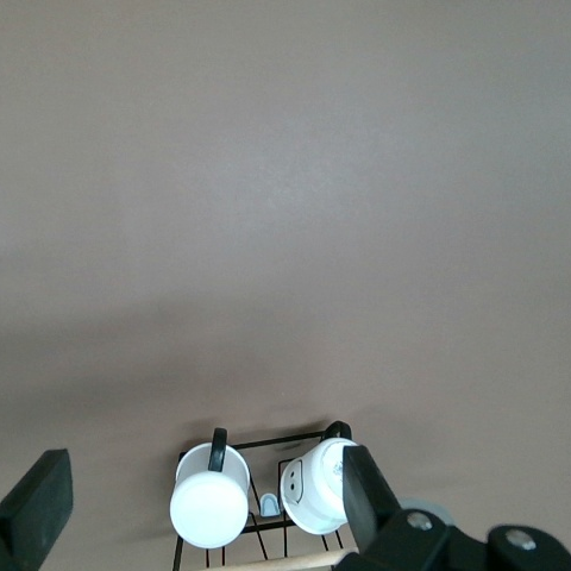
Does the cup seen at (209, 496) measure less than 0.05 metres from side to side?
No.

